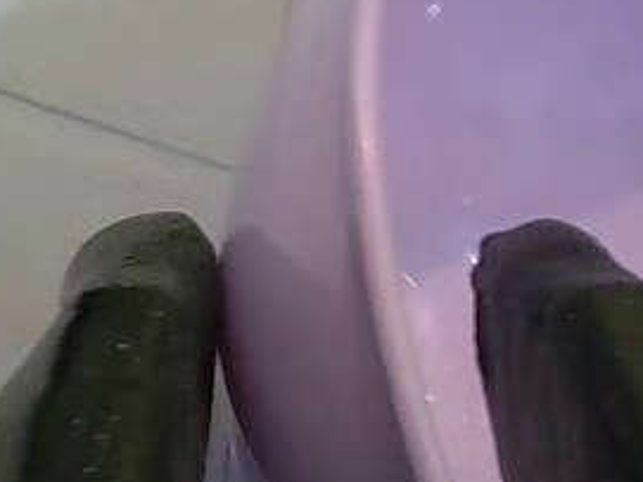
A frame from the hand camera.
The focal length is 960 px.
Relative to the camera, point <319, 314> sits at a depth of 8.1 cm.
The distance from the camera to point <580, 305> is 7.6 cm.
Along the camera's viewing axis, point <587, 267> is 8.3 cm out.
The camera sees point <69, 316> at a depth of 8.2 cm.
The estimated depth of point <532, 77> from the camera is 16.7 cm.
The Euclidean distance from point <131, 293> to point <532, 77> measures 10.5 cm.
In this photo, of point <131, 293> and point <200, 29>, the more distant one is point <200, 29>.
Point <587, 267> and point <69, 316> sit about 4.4 cm from each other.
